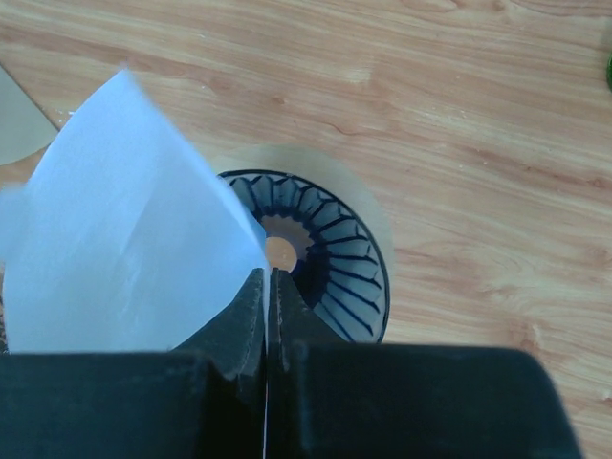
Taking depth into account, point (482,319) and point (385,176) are 15 centimeters apart.
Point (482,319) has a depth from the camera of 36 centimeters.
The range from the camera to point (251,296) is 11 centimeters.
